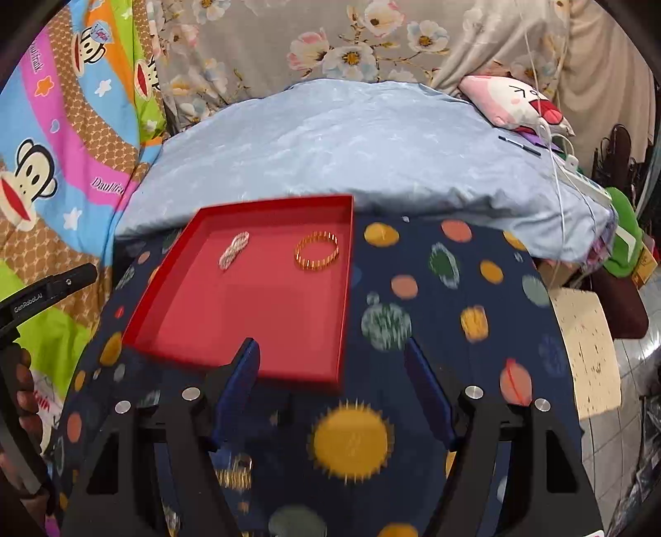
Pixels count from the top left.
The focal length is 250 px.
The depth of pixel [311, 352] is 241 millimeters.
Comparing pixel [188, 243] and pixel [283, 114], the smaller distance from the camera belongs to pixel [188, 243].
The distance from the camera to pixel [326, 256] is 321 millimeters.
